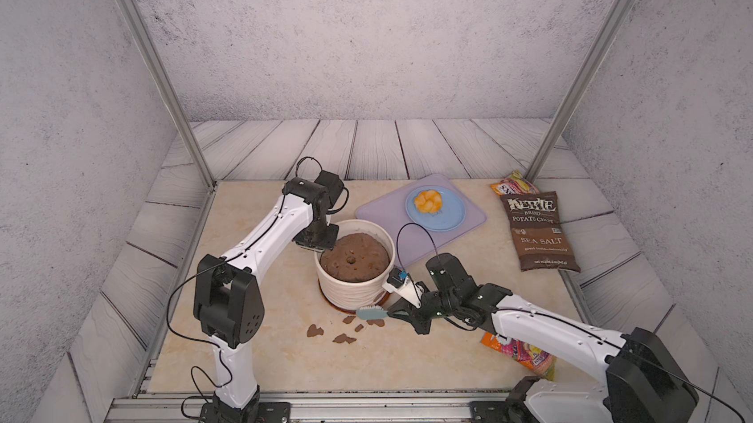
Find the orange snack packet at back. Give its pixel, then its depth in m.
(514, 183), 1.180 m
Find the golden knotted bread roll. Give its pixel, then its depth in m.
(428, 201), 1.123 m
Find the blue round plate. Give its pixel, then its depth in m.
(451, 215), 1.126 m
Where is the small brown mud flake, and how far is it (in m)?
(342, 337), 0.873 m
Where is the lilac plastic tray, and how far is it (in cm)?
(472, 216), 111.9 cm
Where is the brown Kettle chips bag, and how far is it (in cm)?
(533, 217), 107.3 cm
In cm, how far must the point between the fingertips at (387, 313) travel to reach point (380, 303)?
10.5
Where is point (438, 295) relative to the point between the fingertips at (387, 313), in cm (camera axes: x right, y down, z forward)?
10.0, -6.5, -8.3
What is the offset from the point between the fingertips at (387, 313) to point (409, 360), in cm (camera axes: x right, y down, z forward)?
5.9, 12.9, 3.8
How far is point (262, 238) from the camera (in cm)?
54.0
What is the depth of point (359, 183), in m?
1.25
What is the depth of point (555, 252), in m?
1.01
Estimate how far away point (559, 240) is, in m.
1.03
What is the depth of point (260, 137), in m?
1.13
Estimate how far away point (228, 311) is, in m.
0.49
